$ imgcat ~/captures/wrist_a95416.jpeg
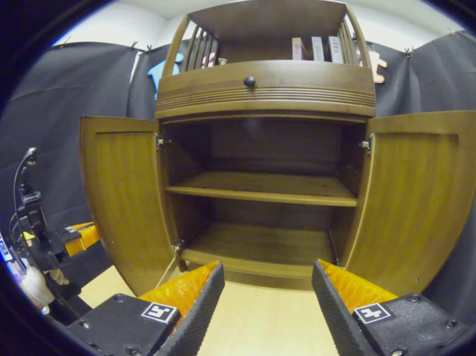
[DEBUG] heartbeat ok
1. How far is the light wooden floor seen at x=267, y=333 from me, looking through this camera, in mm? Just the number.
278
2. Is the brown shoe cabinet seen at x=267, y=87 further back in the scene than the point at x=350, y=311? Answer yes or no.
yes
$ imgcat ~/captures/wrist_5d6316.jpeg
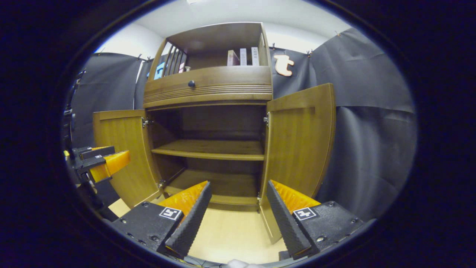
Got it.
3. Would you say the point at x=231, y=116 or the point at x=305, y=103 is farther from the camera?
point at x=231, y=116
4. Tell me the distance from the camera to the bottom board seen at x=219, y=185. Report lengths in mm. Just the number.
541
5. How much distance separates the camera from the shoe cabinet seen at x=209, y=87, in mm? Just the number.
310
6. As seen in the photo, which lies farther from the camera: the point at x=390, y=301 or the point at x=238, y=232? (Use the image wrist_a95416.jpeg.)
point at x=238, y=232
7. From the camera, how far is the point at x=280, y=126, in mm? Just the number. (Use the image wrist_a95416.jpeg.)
596
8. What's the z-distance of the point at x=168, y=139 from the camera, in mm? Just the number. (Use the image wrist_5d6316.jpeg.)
521
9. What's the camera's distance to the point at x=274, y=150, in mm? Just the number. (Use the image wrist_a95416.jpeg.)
623
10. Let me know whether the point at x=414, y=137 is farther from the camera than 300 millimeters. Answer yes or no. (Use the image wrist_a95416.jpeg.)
no
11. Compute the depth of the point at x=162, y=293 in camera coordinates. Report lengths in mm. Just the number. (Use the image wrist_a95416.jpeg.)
88
